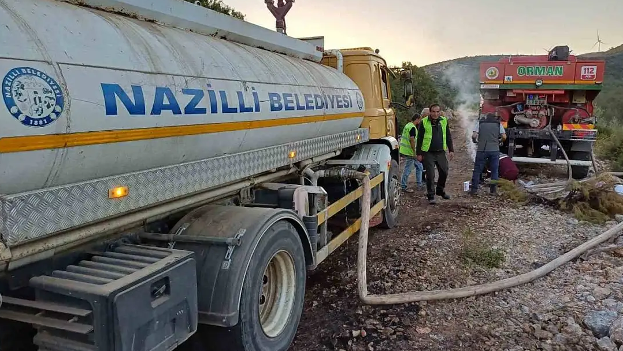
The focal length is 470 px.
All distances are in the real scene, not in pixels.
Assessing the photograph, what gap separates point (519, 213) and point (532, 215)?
0.77 ft

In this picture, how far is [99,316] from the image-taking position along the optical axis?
204 cm

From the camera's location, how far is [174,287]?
2447 millimetres

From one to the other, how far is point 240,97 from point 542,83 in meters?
9.63

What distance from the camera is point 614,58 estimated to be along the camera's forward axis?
173 feet

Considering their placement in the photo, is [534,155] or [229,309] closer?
[229,309]

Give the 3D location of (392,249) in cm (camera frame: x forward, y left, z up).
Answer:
(616, -106, -97)

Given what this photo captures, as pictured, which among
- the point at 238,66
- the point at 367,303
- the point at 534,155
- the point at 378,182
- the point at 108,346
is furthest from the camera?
the point at 534,155

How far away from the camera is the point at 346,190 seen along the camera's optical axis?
603cm

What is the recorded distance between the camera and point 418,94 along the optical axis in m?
20.7

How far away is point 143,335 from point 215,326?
75 cm

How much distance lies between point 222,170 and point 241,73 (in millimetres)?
762

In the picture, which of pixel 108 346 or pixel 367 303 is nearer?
pixel 108 346

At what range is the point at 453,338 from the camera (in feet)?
12.7

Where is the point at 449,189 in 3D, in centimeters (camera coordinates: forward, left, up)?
(1002, -294, -31)

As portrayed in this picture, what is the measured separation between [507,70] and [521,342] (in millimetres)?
8743

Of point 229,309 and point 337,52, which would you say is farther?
point 337,52

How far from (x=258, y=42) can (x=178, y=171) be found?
6.87 ft

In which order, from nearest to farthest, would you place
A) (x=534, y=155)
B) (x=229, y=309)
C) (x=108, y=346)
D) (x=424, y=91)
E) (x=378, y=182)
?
(x=108, y=346) → (x=229, y=309) → (x=378, y=182) → (x=534, y=155) → (x=424, y=91)

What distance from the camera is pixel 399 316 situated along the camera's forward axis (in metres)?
4.24

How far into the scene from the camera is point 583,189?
777cm

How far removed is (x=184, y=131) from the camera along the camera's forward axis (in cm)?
282

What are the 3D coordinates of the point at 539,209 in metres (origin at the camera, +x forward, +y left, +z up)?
(8.08, -3.90, -0.57)
